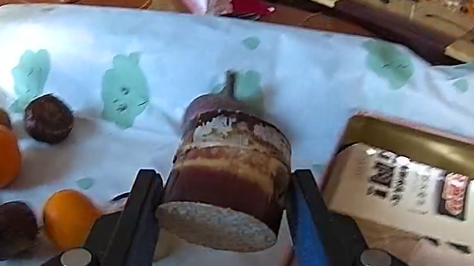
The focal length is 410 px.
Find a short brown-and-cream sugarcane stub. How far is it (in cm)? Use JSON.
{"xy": [231, 184], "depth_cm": 9.7}
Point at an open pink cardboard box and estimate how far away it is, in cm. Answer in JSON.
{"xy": [470, 230], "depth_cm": 21.6}
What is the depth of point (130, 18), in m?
0.352
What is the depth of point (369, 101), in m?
0.282
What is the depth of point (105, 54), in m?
0.328
